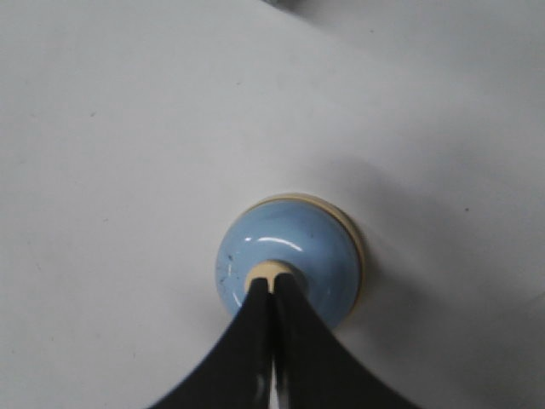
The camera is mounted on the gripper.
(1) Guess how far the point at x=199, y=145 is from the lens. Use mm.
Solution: About 176 mm from the camera.
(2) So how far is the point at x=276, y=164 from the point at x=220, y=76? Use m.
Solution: Looks like 0.043 m.
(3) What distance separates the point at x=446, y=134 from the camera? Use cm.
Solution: Depth: 15.8 cm.
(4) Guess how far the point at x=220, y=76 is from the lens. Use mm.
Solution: Around 173 mm.
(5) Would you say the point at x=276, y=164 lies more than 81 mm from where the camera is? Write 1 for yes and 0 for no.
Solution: 1
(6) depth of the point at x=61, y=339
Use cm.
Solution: Approximately 19.3 cm.
